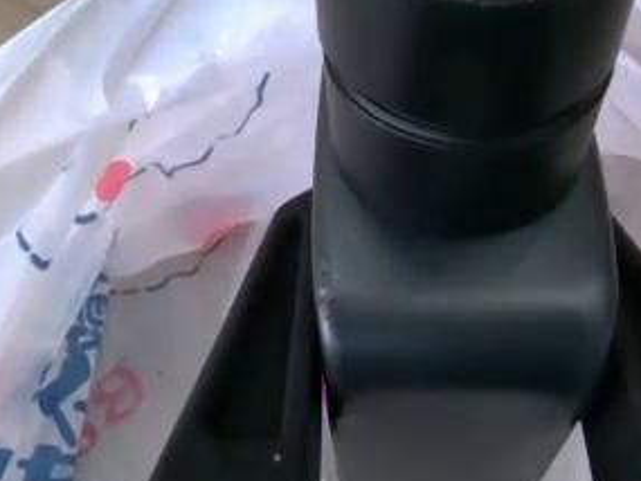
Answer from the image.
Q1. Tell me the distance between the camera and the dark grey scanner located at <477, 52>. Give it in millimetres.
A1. 58 mm

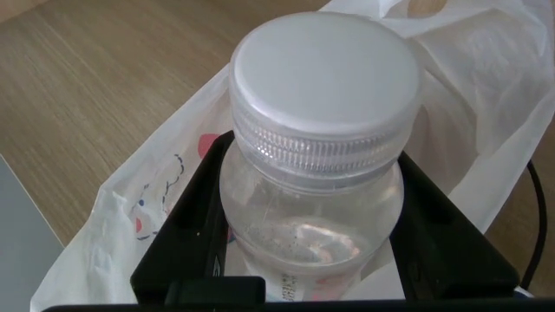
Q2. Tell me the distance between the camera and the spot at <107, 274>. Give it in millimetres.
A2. 161 mm

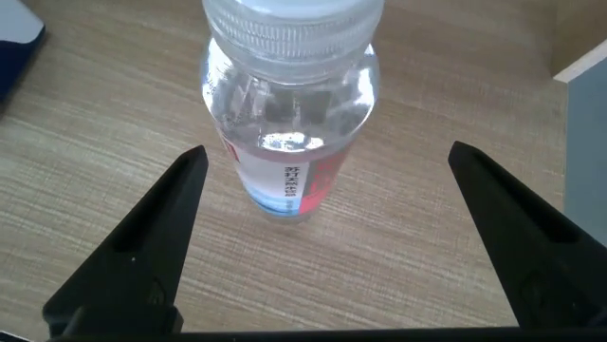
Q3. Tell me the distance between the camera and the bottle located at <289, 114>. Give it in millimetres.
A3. 79 mm

